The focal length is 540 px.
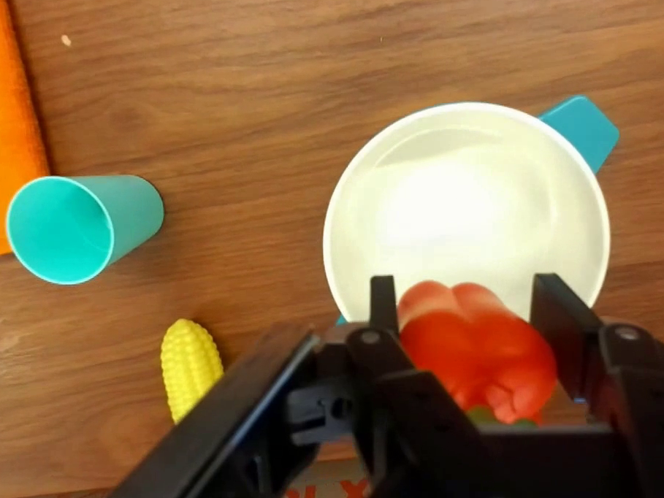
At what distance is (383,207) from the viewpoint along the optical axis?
28.7cm

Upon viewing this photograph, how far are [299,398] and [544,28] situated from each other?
23.5 cm

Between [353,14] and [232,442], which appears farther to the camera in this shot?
[353,14]

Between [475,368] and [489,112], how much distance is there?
0.125m

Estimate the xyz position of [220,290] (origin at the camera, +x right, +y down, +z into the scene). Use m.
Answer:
(-0.064, 0.024, 0.316)

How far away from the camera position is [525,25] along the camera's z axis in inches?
10.35

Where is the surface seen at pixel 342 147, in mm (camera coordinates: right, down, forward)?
(6, -54, 289)

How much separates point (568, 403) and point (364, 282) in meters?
0.145

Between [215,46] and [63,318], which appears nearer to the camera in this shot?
[215,46]

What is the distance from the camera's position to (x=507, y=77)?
0.883 ft

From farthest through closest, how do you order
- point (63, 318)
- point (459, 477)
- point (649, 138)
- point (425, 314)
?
point (63, 318), point (649, 138), point (425, 314), point (459, 477)

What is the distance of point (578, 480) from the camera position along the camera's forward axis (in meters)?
0.081

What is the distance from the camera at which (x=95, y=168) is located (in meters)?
0.311

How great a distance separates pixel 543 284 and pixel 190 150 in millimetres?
211

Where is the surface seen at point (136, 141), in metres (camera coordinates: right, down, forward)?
(-0.106, -0.059, 0.304)

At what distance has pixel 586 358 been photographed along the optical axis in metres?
0.128

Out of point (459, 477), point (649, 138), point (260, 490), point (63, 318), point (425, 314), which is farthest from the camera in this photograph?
point (63, 318)

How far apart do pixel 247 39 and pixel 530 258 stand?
0.188 metres

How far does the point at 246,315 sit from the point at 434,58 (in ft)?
0.579

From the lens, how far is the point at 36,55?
302 mm

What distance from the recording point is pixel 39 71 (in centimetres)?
30.4

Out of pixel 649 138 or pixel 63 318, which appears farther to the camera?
pixel 63 318

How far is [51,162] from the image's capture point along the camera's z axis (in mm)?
314
